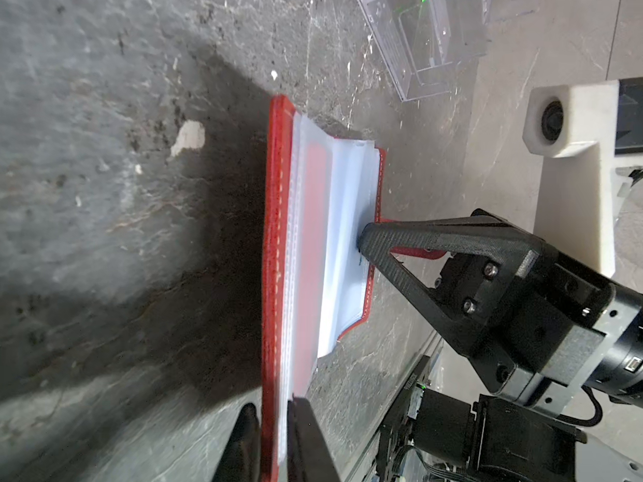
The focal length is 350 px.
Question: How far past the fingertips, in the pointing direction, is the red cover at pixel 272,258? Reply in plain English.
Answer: 0.012 m ahead.

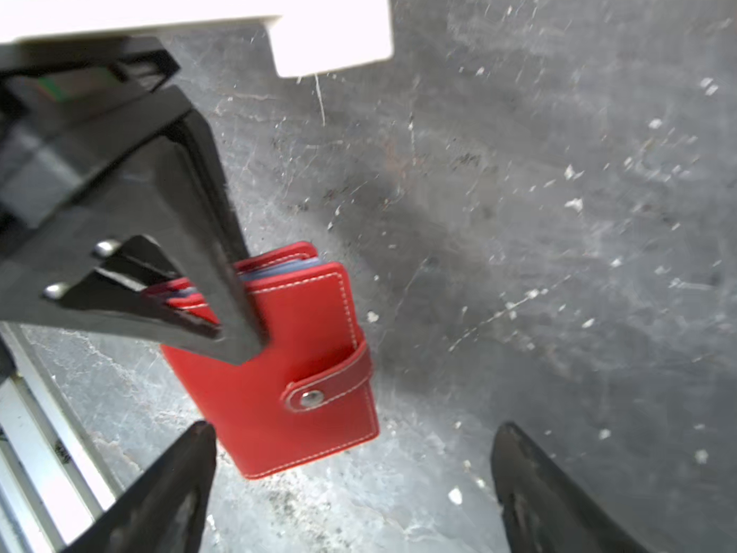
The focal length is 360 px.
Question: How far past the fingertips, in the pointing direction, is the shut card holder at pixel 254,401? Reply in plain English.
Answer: 0.043 m ahead.

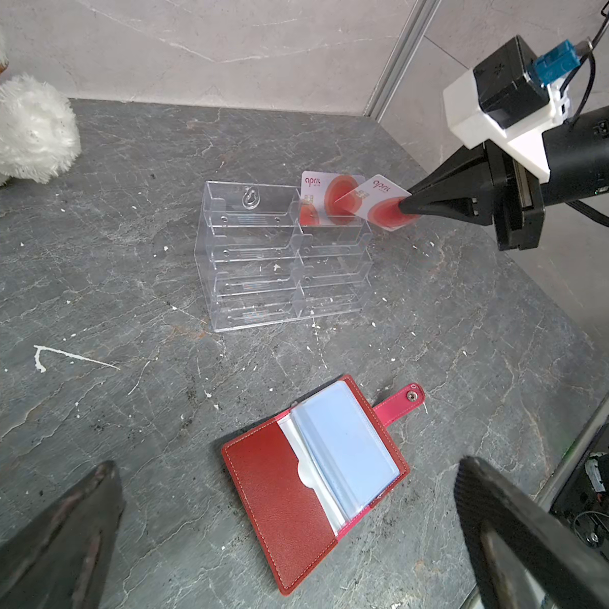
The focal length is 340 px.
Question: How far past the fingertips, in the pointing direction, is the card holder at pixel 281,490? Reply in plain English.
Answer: 0.118 m ahead.

